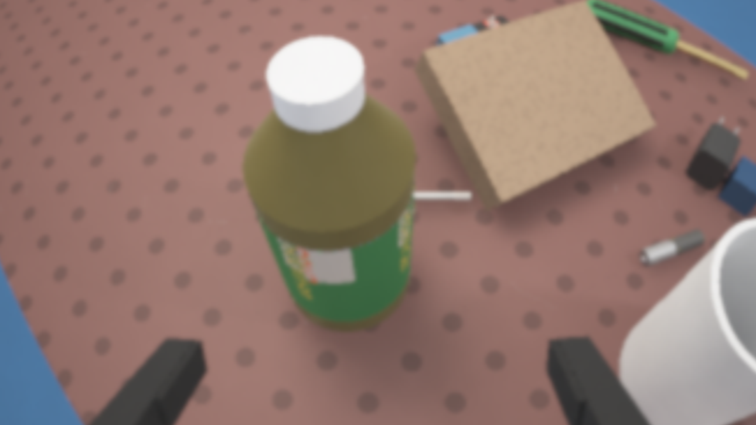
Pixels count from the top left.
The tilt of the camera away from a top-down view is 32°.
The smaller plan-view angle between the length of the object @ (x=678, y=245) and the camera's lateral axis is 16°.
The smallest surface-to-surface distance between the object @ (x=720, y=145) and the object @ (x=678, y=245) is 0.039 metres.
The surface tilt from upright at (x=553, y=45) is 67°.
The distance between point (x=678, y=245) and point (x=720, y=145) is 0.075 metres.
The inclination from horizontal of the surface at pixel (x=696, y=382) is 90°.
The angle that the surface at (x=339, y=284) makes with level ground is 90°.
